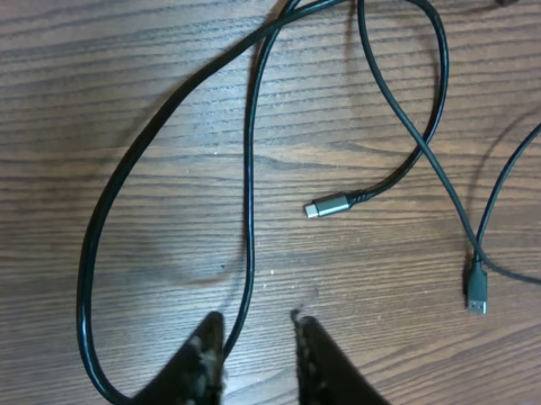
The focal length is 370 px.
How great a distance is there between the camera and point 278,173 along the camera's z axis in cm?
22.9

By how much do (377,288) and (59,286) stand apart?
0.694 ft

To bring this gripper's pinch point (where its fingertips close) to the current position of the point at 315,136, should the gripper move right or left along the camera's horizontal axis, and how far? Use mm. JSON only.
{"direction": "right", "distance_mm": 30}

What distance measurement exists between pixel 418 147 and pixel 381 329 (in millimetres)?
140

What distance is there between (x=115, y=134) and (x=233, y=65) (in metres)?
0.075

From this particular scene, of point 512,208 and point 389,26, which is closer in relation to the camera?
point 389,26

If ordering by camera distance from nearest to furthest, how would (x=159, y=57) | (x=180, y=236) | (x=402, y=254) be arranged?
(x=159, y=57)
(x=180, y=236)
(x=402, y=254)

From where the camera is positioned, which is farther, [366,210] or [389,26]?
[366,210]

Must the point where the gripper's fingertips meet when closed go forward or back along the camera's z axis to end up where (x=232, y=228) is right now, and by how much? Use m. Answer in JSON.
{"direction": "forward", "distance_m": 0.134}

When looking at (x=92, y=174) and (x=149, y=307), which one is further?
(x=149, y=307)

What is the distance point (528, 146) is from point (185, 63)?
25.6 cm

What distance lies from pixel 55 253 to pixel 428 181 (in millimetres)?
244

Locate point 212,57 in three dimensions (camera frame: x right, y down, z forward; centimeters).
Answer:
(-3.2, -8.0, 20.1)

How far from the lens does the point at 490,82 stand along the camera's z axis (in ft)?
0.834

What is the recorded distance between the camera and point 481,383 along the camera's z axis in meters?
0.331

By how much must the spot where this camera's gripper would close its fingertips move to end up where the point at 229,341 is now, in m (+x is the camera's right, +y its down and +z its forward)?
(-0.026, 0.060, 0.150)

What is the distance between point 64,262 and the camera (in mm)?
206

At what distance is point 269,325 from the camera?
25.5cm

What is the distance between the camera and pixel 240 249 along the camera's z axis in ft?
0.769

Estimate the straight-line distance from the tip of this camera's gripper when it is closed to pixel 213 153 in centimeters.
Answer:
13.8

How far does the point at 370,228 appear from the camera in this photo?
0.844 ft

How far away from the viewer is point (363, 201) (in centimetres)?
24.9

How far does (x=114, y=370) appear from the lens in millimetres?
231

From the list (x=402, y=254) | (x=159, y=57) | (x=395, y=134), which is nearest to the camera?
(x=159, y=57)

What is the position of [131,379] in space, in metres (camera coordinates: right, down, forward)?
(-0.091, 0.116, 0.236)

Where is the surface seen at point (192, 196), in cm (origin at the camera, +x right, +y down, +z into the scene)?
(-4.7, -0.4, 21.7)

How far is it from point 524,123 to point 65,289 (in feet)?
1.088
